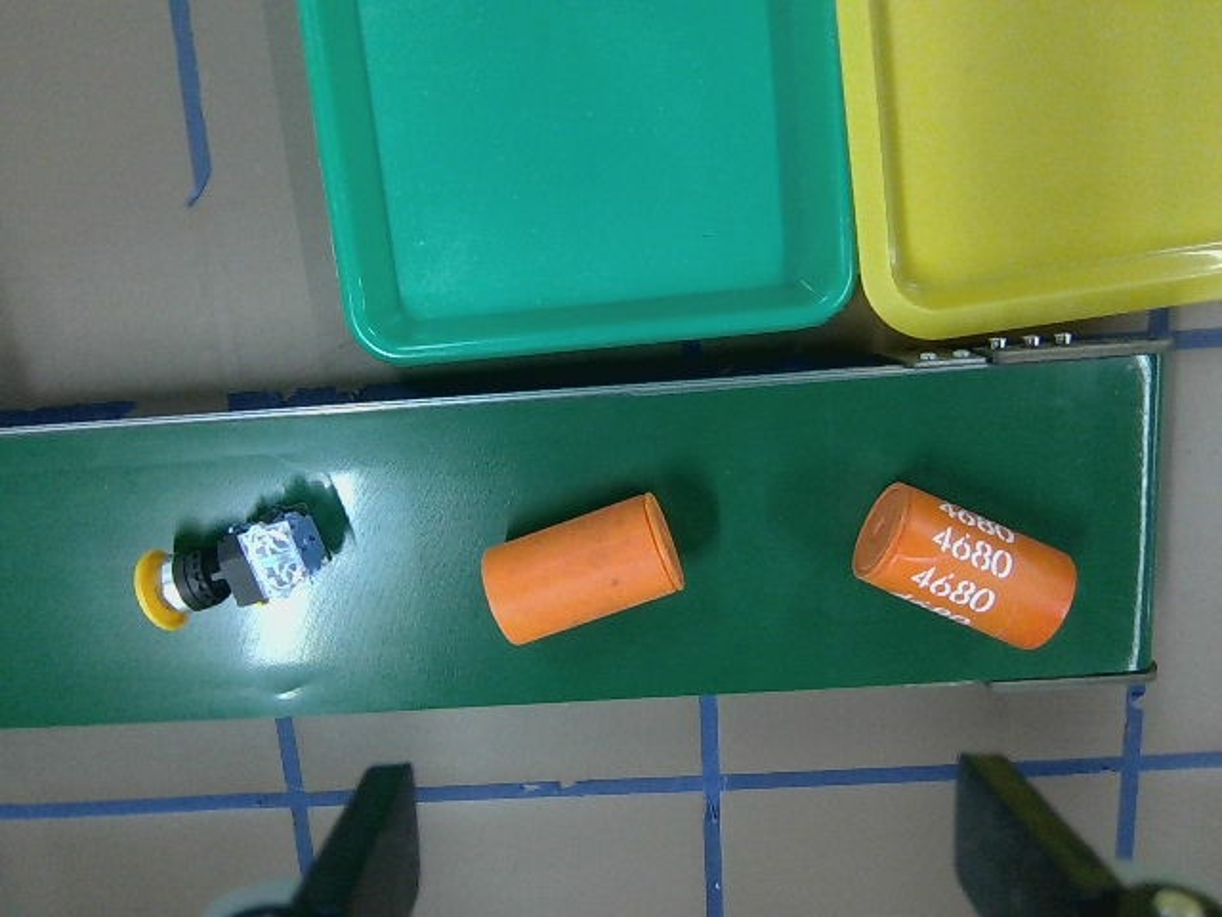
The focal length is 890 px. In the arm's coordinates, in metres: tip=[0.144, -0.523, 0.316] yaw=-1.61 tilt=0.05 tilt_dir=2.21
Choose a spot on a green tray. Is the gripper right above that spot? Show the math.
Green tray: pixel (558, 176)
Where the gripper would land: (665, 510)
Error right in the picture ≈ -0.051 m
Error up in the picture ≈ 0.156 m
Picture right, in the arm's axes = (cos(yaw), sin(yaw)) = (cos(-1.61), sin(-1.61)) = (-0.039, -0.999)
Picture up, in the arm's axes = (-sin(yaw), cos(yaw)) = (0.999, -0.039)
Move = error right × picture right + error up × picture up = -0.051 × (-0.039, -0.999) + 0.156 × (0.999, -0.039) = (0.158, 0.045) m
New position = tip + move = (0.144, -0.523) + (0.158, 0.045) = (0.302, -0.478) m
Length of the move = √(0.158² + 0.045²) = 0.164 m
Lined up (within 0.02 m)? 0.164 ≥ 0.02, so no
